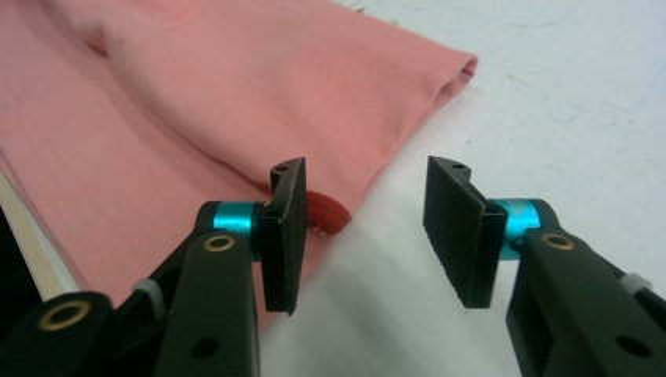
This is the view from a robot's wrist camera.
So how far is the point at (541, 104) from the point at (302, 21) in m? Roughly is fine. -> 0.16
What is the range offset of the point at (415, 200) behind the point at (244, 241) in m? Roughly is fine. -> 0.07
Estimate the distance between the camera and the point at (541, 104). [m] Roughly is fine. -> 0.19
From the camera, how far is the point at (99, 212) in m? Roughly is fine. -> 0.14
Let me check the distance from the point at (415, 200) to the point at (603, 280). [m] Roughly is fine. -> 0.08
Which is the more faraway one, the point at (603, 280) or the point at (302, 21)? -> point at (302, 21)
